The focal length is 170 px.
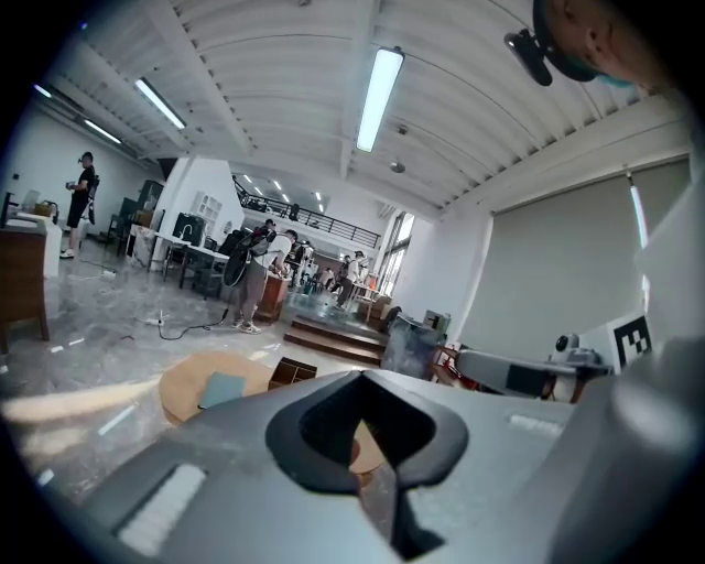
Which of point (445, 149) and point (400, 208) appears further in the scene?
point (400, 208)

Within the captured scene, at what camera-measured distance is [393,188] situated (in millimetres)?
2547

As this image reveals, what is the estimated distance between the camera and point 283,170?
2.367 metres

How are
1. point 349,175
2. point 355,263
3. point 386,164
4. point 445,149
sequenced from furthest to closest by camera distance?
point 355,263 > point 349,175 > point 386,164 > point 445,149

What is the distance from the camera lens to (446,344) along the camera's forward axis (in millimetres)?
1788

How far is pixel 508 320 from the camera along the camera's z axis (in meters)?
1.257

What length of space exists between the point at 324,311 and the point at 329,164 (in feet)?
9.104

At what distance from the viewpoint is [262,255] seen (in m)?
1.720

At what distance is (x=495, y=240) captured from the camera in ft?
5.425

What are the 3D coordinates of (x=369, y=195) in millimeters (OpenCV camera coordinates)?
(214, -1552, 2617)

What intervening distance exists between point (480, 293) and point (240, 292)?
2865 mm

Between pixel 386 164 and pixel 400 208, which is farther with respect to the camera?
pixel 400 208

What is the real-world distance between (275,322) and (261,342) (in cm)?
75.6

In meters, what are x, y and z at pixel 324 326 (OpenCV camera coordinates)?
(-0.522, 0.647, 2.587)

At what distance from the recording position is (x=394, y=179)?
2343mm

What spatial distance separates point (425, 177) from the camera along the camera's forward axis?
6.794 ft

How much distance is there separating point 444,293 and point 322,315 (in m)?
2.127
